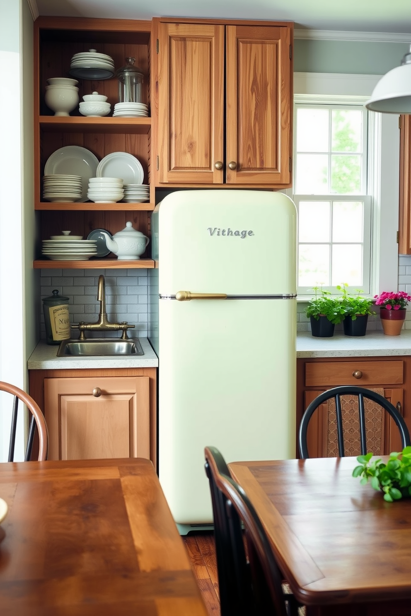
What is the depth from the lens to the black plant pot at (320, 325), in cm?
352.5
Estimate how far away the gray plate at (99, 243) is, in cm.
358.0
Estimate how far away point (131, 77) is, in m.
3.38
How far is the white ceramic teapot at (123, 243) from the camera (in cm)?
338.7
